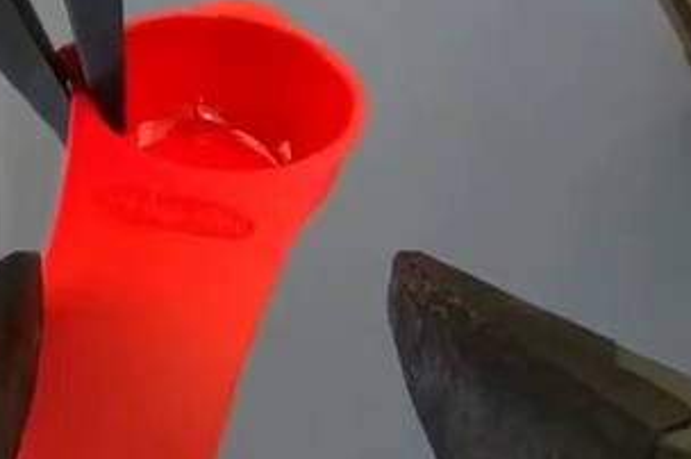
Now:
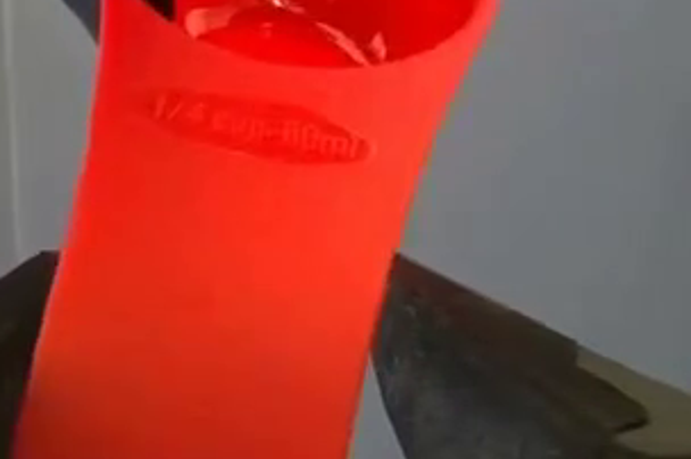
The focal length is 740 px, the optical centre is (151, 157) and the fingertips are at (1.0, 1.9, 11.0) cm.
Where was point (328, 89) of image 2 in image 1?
[229, 187]
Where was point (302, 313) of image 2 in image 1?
[205, 354]
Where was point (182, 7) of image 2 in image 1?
[133, 122]
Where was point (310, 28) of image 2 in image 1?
[231, 136]
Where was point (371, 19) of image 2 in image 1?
[277, 129]
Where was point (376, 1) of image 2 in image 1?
[279, 115]
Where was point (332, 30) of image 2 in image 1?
[249, 138]
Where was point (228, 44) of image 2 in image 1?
[162, 153]
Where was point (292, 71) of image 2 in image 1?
[205, 174]
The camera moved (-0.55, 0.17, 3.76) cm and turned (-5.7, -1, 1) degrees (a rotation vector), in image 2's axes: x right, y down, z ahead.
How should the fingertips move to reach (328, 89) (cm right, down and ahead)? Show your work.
Same point in image 1: (229, 187)
Lens distortion: small
Corrected for the turn = (229, 187) rotated by (5.7, 1, -1) degrees = (242, 112)
Disparity in x = 242 - 328 = -86 px
Pixels from centre = 242 - 151 = 91 px
Depth = (focal length × move right - pixels from centre × move ahead) / disparity = (740 × (-0.55) - 91 × 3.76) / (-86) = (-407 - 342.16) / (-86) = -749.16 / (-86) = 8.7 cm
Right of the camera = (x - centre x) × depth / focal length = (328 - 151) × 8.7 / 740 = 2.1 cm
Down from the camera = (y - centre y) × depth / focal length = (89 - 157) × 8.7 / 740 = -0.8 cm
Offset = (right, down, depth) - fingertips = (2.1, -0.8, 8.7) - (1.0, 1.9, 11.0) = (1.1, -2.7, -2.3) cm
Is that point where the fingertips would close? no
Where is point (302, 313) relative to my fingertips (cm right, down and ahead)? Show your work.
Same point in image 1: (205, 354)
Lens distortion: small
Corrected for the turn = (205, 354) rotated by (5.7, 1, -1) degrees = (219, 276)
Disparity in x = 219 - 302 = -83 px
Pixels from centre = 219 - 151 = 68 px
Depth = (focal length × move right - pixels from centre × move ahead) / disparity = (740 × (-0.55) - 68 × 3.76) / (-83) = (-407 - 255.68) / (-83) = -662.68 / (-83) = 8.0 cm
Right of the camera = (x - centre x) × depth / focal length = (302 - 151) × 8.0 / 740 = 1.6 cm
Down from the camera = (y - centre y) × depth / focal length = (313 - 157) × 8.0 / 740 = 1.7 cm
Offset = (right, down, depth) - fingertips = (1.6, 1.7, 8.0) - (1.0, 1.9, 11.0) = (0.6, -0.2, -3.0) cm
Is that point where the fingertips would close? maybe
